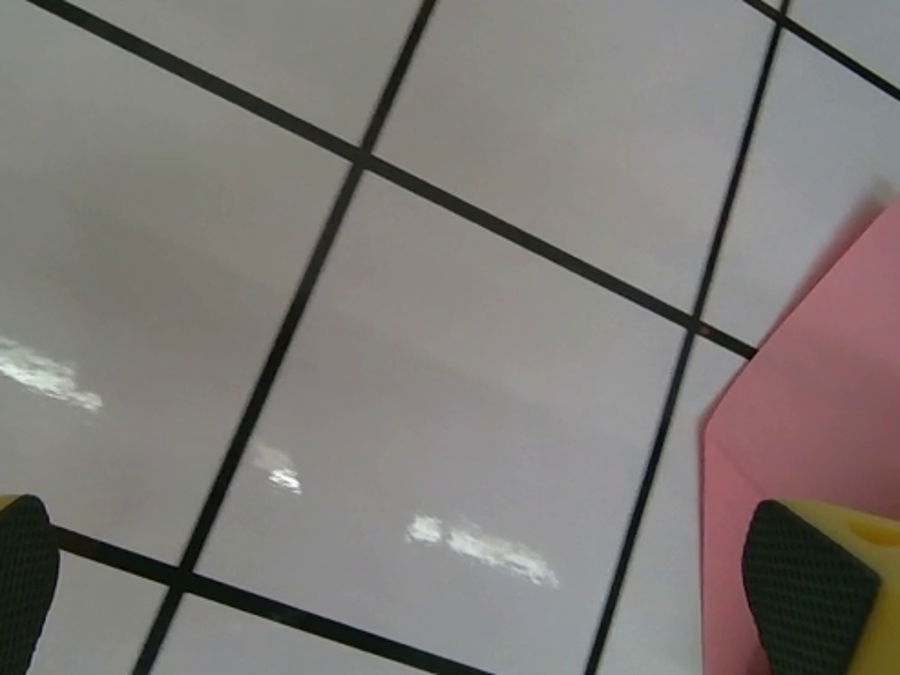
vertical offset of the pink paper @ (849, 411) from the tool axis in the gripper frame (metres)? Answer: 0.055 meters down.
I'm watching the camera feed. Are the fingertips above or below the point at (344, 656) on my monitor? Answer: Above.
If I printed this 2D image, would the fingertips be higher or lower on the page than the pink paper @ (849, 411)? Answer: Lower.
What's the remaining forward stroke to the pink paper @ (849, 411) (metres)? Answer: Approx. 0.097 meters.
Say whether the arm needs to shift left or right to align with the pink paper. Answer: Right.
